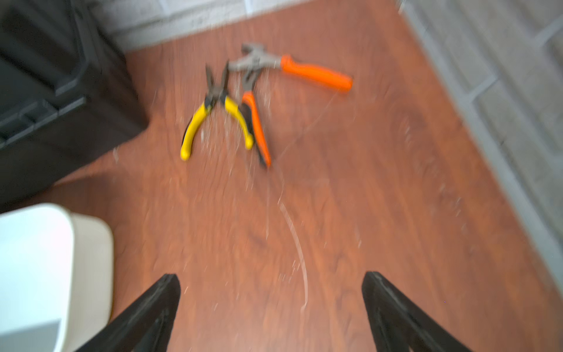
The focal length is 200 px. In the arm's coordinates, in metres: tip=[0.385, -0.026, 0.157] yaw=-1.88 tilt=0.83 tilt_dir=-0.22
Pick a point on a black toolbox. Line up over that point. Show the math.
Black toolbox: at (71, 110)
Where the gripper would land: (287, 267)
Error right in the picture ~ -0.233 m
Error up in the picture ~ 0.148 m
Picture right, in the arm's axes = (cos(yaw), sin(yaw)) = (cos(-1.88), sin(-1.88)) = (-0.304, -0.953)
Picture up, in the arm's axes = (-sin(yaw), cos(yaw)) = (0.953, -0.304)
Move = error right * picture right + error up * picture up = -0.233 * (-0.304, -0.953) + 0.148 * (0.953, -0.304) = (0.212, 0.177) m
New position = tip + move = (0.385, -0.026) + (0.212, 0.177) = (0.597, 0.151) m
Length of the move = sqrt(0.212**2 + 0.177**2) = 0.276 m
Lined up before the move (within 0.02 m)? 0.276 >= 0.02, so no
